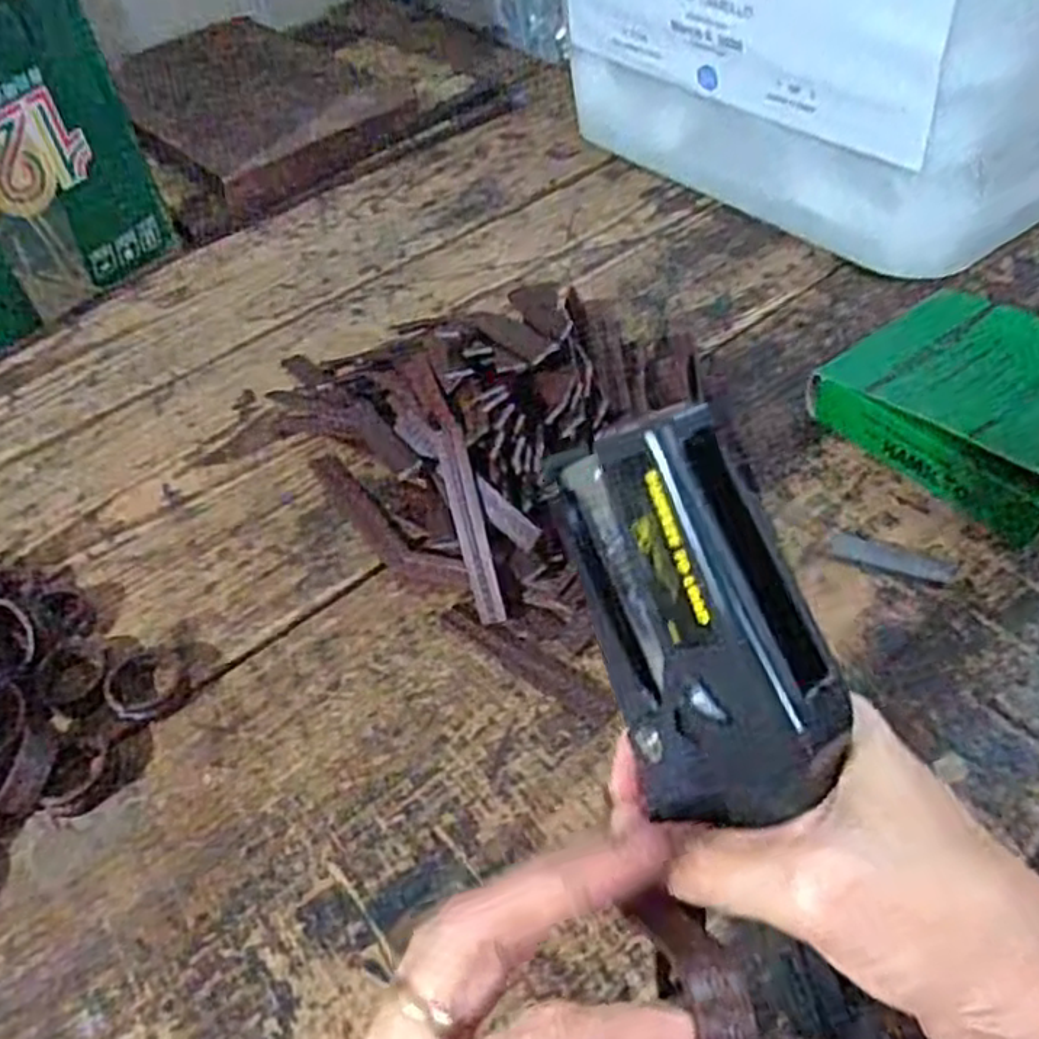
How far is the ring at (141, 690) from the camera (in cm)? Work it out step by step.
Opposite edges: (102, 686), (191, 686)
Real span: about 3.9 cm
Span in the image = 191 - 102 = 89 px
Focal length: about 920 px
Distance from the camera = focal length * real span / span in the image = 920 * 3.9 / 89 = 40.3 cm
